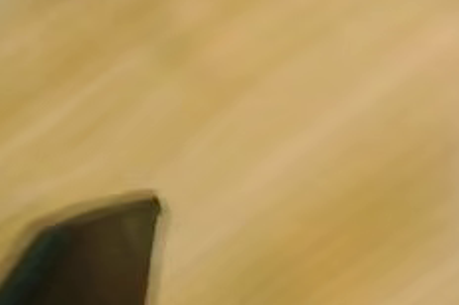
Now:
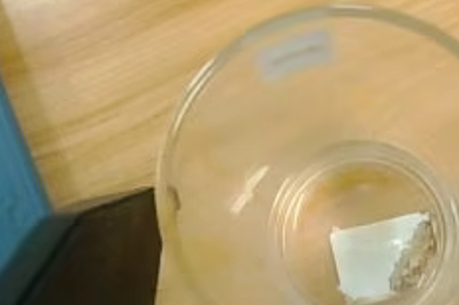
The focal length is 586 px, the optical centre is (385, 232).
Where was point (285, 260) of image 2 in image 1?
out of view
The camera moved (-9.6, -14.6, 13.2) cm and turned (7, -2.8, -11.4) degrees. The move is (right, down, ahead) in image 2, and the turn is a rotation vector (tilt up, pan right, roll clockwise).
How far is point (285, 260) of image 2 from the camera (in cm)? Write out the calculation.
In image 1: out of view, so can't triangulate
Estimated depth ~ 19.1 cm
